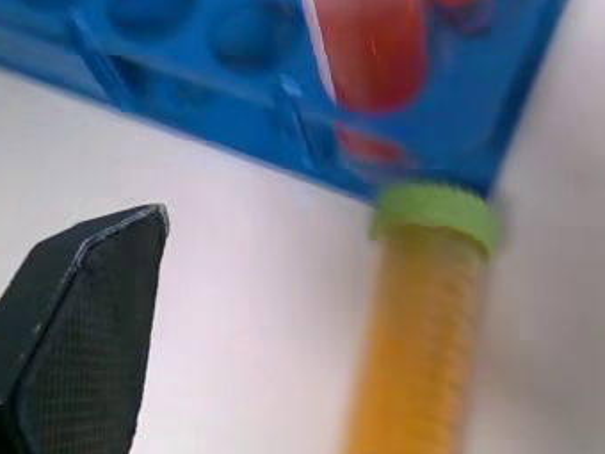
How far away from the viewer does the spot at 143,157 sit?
23.4 centimeters
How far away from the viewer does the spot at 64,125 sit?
24.4 centimeters
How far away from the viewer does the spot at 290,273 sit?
21.0 centimeters
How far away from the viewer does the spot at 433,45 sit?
18.0 centimeters
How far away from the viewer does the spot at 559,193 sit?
20.3 centimeters
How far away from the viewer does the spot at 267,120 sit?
22.2 centimeters
